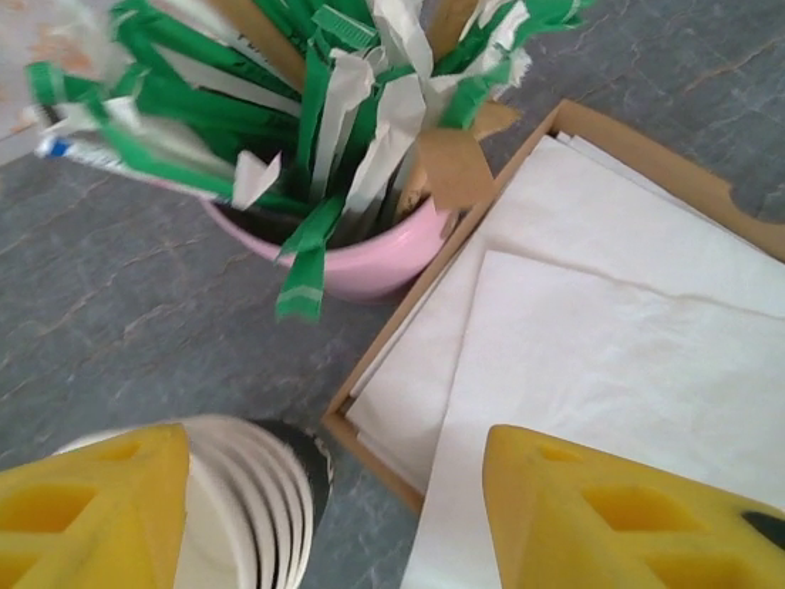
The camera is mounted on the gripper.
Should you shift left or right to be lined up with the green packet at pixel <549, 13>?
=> Right.
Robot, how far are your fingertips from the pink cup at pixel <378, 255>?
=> 12.1 centimeters.
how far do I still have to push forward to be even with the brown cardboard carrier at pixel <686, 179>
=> 19.7 centimeters.
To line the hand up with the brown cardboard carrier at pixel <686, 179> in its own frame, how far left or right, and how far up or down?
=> Right 17.7 centimeters, then down 2.1 centimeters.
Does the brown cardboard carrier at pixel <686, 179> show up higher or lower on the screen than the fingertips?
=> Higher.
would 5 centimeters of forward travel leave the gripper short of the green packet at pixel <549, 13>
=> Yes.
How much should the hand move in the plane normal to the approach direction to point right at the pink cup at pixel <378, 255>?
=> Right 1.6 centimeters, then down 2.3 centimeters.
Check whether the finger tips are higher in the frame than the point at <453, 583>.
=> Yes.
